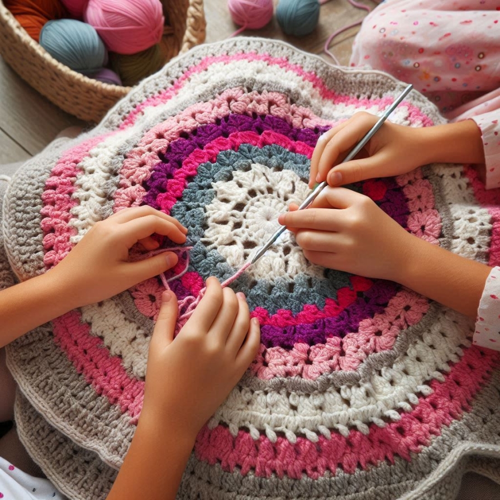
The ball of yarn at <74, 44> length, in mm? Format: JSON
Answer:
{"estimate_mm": 81}
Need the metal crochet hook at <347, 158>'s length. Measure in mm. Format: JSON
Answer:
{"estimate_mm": 219}
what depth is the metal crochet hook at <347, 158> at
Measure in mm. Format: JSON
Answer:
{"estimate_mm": 650}
